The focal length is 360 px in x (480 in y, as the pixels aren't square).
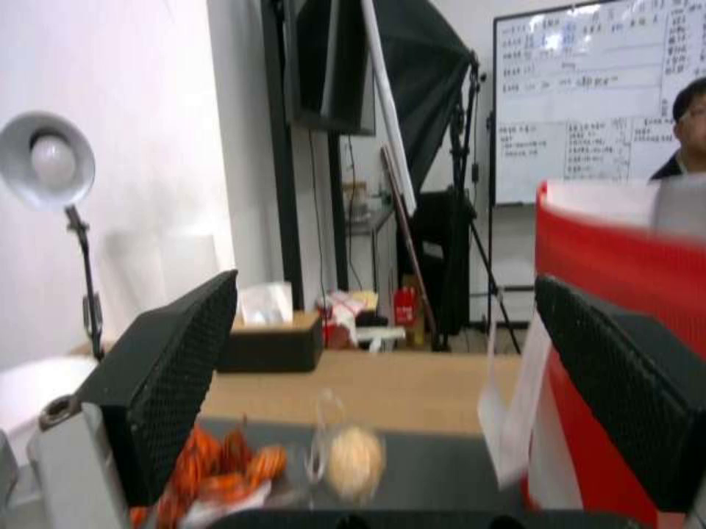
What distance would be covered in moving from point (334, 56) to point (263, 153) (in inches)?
12.74

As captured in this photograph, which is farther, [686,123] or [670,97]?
[670,97]

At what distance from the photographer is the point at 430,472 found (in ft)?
1.61

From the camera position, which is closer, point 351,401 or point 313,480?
point 313,480

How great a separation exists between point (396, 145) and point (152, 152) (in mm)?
735

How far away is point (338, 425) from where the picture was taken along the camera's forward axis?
59.8cm

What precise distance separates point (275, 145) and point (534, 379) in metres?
0.81

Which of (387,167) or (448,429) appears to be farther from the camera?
(387,167)

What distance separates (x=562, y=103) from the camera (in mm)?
2213

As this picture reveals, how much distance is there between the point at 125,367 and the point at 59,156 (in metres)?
0.70

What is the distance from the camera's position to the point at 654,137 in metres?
2.14

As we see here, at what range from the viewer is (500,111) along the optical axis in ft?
7.55

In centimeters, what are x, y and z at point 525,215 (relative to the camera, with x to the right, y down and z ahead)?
(123.2, -27.1, 256.3)

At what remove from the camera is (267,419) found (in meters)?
0.63

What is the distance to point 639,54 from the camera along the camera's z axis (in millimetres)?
2078

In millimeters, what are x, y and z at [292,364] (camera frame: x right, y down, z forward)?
(-134, 157, 754)

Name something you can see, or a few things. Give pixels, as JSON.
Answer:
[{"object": "small clear bag", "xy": [353, 456]}]

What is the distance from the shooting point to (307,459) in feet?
1.75
